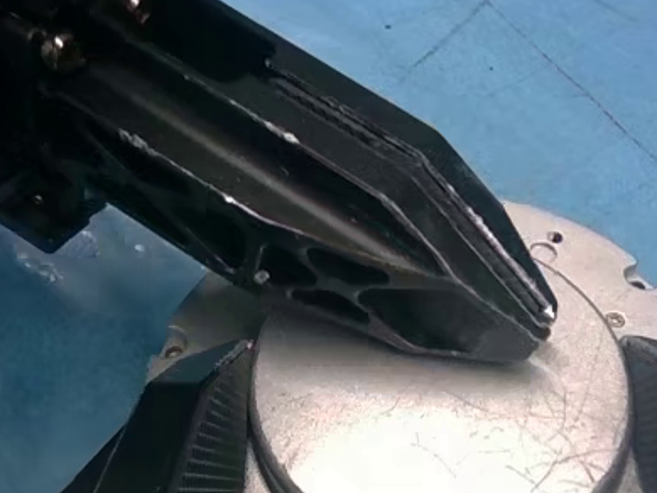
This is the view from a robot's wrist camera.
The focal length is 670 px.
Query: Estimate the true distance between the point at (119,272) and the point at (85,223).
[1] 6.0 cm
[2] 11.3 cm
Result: [1] 6.0 cm
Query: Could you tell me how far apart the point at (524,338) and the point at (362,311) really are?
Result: 2.2 cm
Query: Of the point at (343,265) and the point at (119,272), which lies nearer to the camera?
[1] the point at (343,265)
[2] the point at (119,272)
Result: [1] the point at (343,265)
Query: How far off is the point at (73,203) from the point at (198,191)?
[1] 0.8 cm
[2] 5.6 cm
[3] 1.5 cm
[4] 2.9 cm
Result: [4] 2.9 cm
